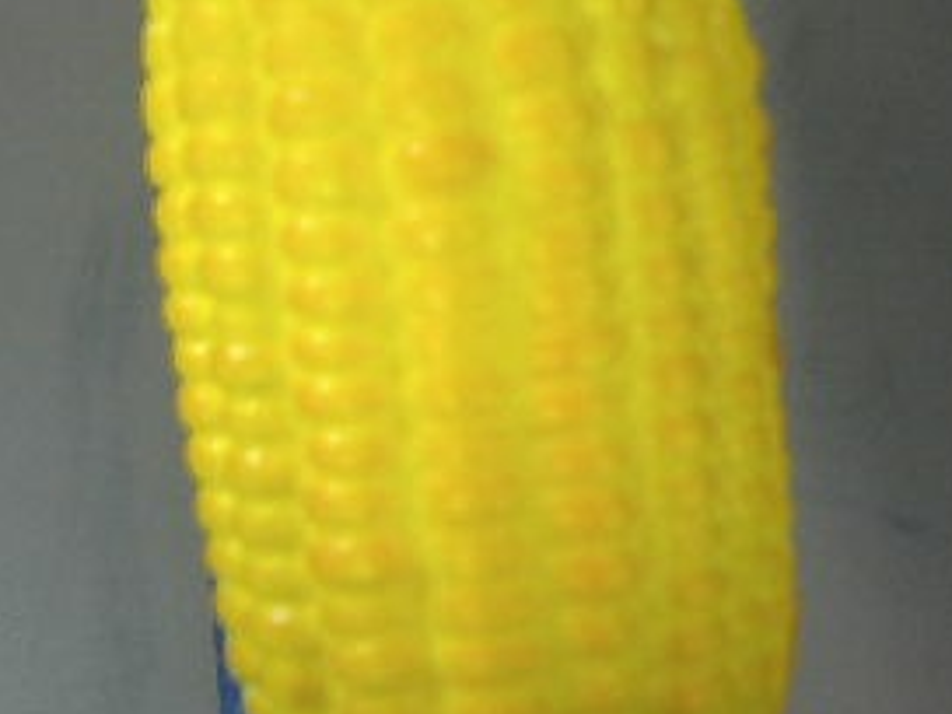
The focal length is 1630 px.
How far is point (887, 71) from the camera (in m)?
0.312
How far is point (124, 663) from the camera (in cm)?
30.8
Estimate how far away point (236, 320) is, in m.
0.124
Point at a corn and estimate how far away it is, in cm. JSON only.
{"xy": [449, 64], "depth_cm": 11.7}
